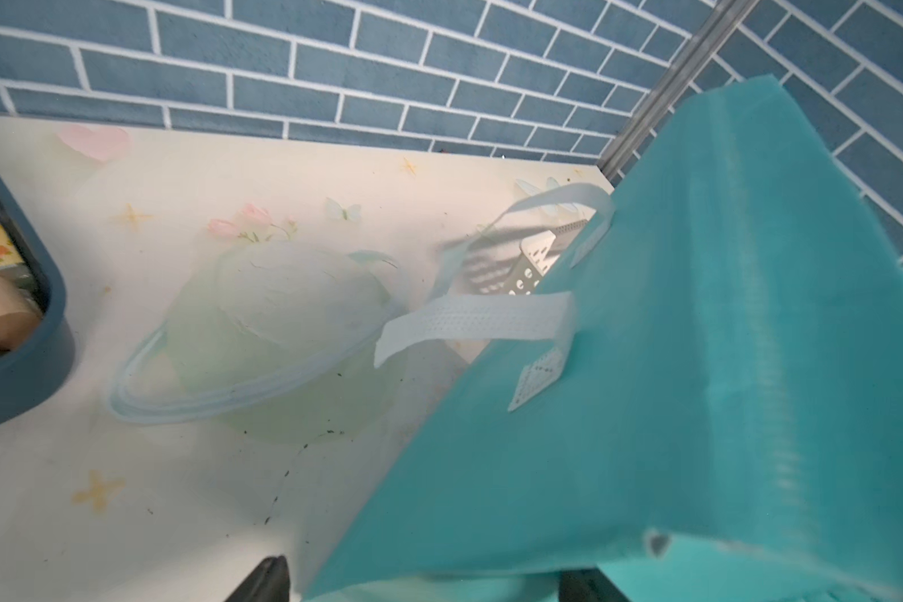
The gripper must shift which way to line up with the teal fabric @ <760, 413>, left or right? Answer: right
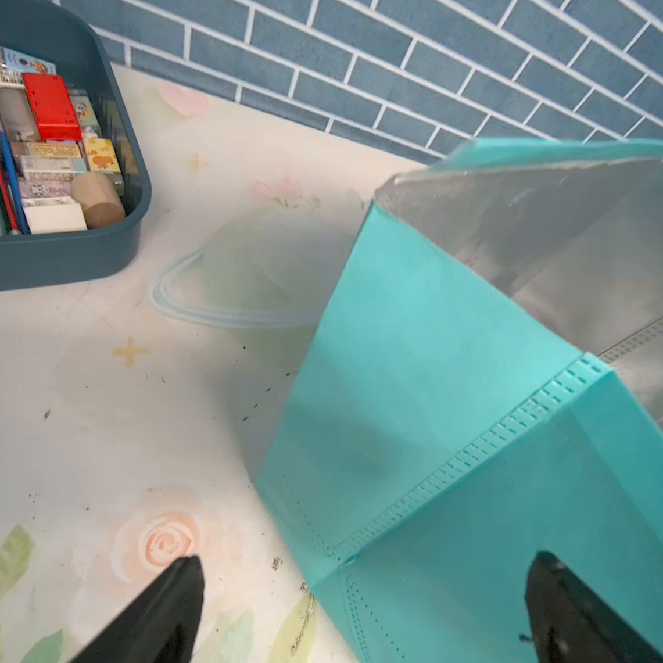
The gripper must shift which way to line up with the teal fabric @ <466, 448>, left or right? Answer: right
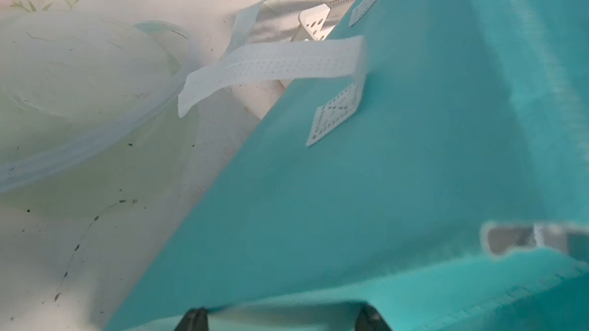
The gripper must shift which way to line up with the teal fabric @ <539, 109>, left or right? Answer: right
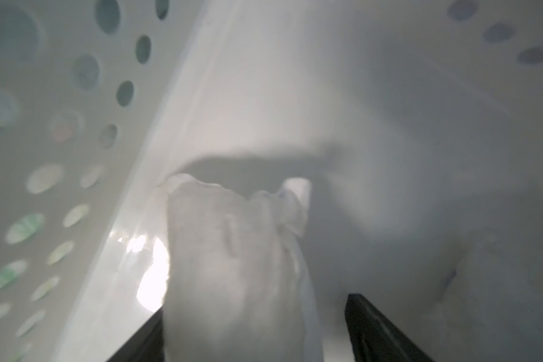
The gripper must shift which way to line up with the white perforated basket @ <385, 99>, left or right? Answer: right
